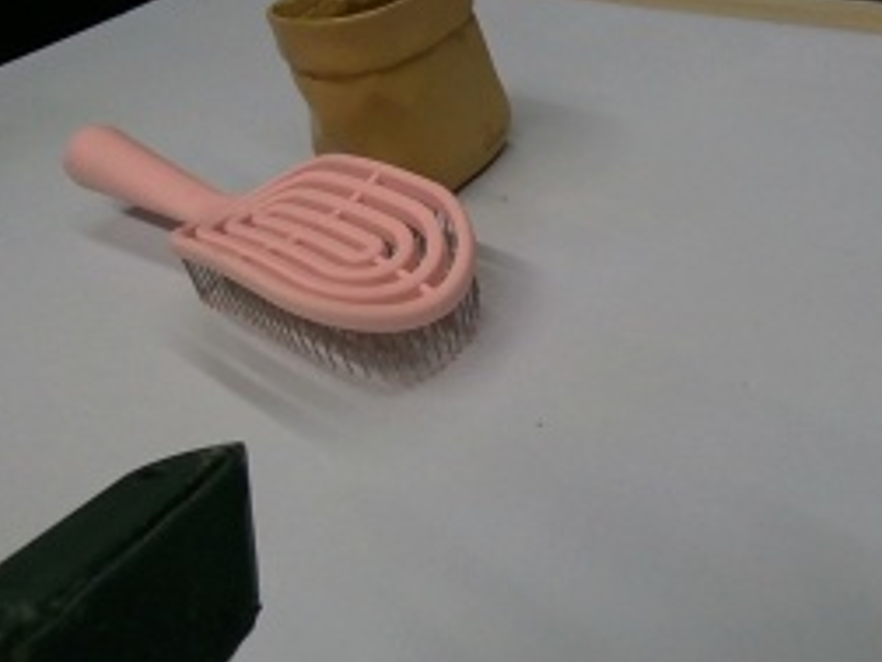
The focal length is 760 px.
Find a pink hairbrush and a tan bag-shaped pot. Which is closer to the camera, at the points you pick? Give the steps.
Pink hairbrush: at (323, 257), depth ≈ 24.3 cm
Tan bag-shaped pot: at (397, 82), depth ≈ 27.6 cm
Compare the depths: 24.3 < 27.6
Closer to the camera: pink hairbrush
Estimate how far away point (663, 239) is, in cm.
27.5
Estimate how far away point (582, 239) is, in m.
0.282
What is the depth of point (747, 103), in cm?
33.6
